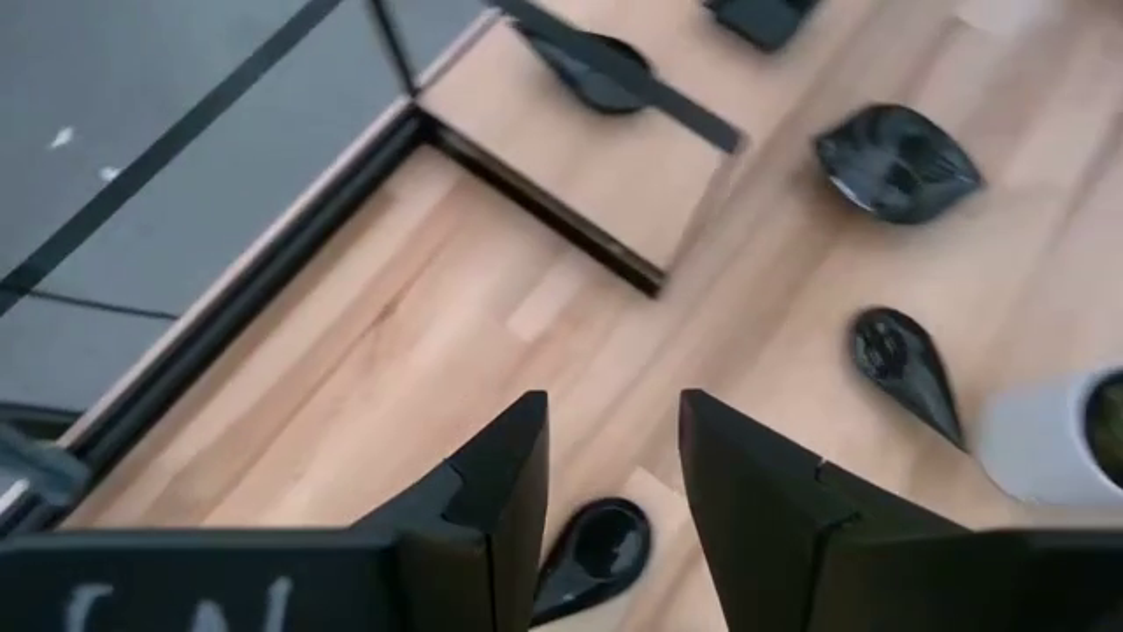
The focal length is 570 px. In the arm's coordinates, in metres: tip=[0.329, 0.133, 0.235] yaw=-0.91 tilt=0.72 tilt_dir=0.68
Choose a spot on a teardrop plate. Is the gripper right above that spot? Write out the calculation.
Teardrop plate: at (597, 553)
Where the gripper would land: (591, 502)
Error right in the picture ≈ 0.003 m
Error up in the picture ≈ -0.027 m
Picture right, in the arm's axes = (cos(yaw), sin(yaw)) = (cos(-0.91), sin(-0.91)) = (0.614, -0.790)
Picture up, in the arm's axes = (-sin(yaw), cos(yaw)) = (0.790, 0.614)
Move = error right × picture right + error up × picture up = 0.003 × (0.614, -0.790) + (-0.027) × (0.790, 0.614) = (-0.019, -0.019) m
New position = tip + move = (0.329, 0.133) + (-0.019, -0.019) = (0.310, 0.114) m
Distance to move = √((-0.019)² + (-0.019)²) = 0.027 m
Lined up (within 0.02 m)? 0.027 ≥ 0.02, so no
